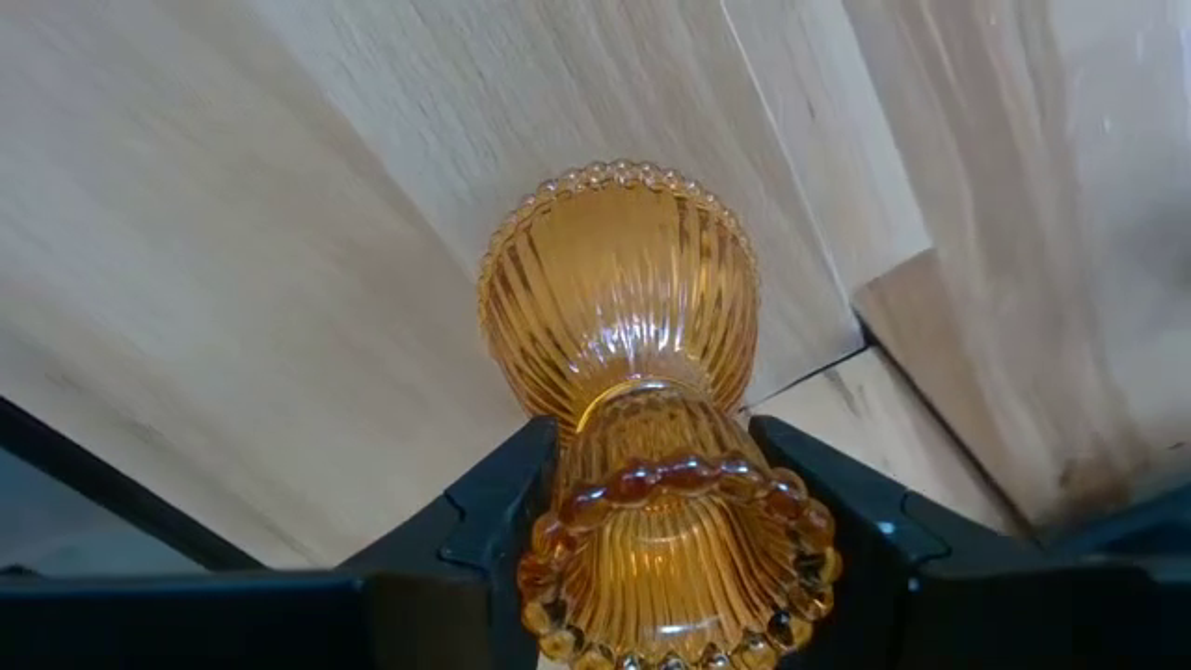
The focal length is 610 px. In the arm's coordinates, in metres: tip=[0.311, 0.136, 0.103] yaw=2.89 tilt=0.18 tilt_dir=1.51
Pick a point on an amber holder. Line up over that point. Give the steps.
Amber holder: pixel (642, 347)
Spot straight below the gripper: (664, 436)
Error right in the image: about -0.003 m
Error up in the image: about 0.008 m
Image right, in the arm's axes = (cos(yaw), sin(yaw)) = (cos(2.89), sin(2.89)) = (-0.969, 0.249)
Image up, in the arm's axes = (-sin(yaw), cos(yaw)) = (-0.249, -0.969)
Move = error right * image right + error up * image up = -0.003 * (-0.969, 0.249) + 0.008 * (-0.249, -0.969) = (0.001, -0.008) m
New position = tip + move = (0.311, 0.136) + (0.001, -0.008) = (0.312, 0.128) m
Length of the move = sqrt(0.001^2 + (-0.008)^2) = 0.008 m
Lined up to begin with (within 0.02 m)? 0.008 < 0.02, so yes
